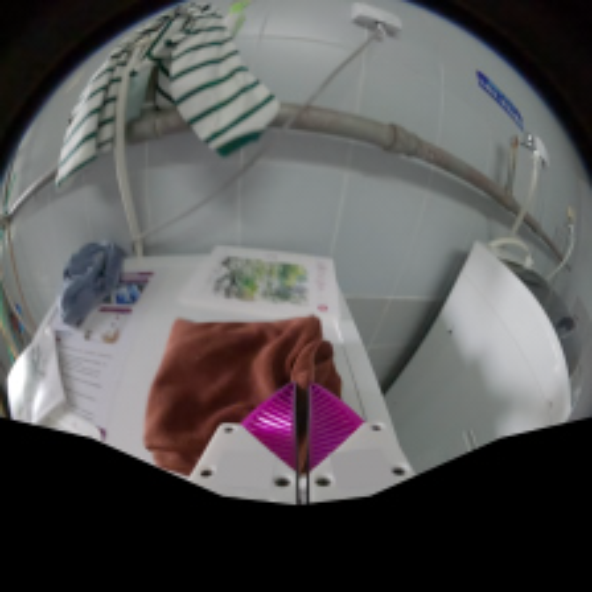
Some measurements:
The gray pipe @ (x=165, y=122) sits 224 millimeters from the camera.
